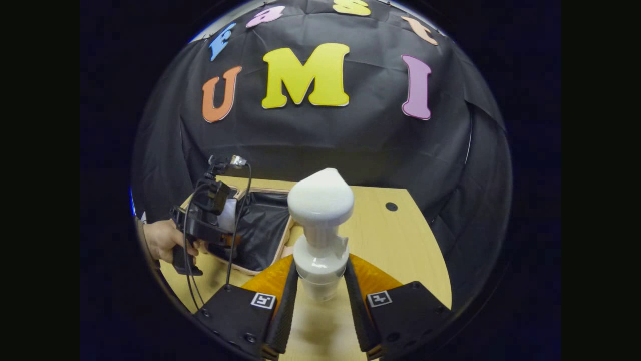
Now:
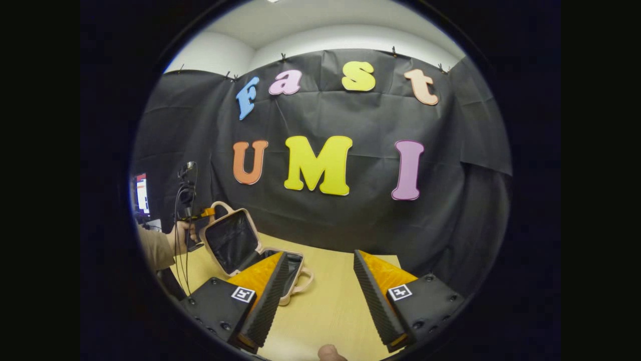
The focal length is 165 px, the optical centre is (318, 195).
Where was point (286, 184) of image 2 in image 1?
[265, 103]
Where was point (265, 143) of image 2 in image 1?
[238, 68]
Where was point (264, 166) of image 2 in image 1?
[236, 92]
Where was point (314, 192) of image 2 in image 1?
[303, 106]
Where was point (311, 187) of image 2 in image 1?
[298, 100]
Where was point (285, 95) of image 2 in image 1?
[264, 22]
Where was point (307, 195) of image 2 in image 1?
[294, 112]
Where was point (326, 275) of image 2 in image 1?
hidden
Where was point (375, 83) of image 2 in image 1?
[371, 13]
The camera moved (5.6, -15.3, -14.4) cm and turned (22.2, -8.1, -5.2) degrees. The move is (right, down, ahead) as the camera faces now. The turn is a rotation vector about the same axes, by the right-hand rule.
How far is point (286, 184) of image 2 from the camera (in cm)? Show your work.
Same point in image 1: (265, 103)
Lens distortion: too large to triangulate
Estimated depth ≈ 90.6 cm
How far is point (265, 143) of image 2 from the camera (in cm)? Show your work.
Same point in image 1: (238, 68)
Lens distortion: too large to triangulate
Estimated depth ≈ 92.4 cm
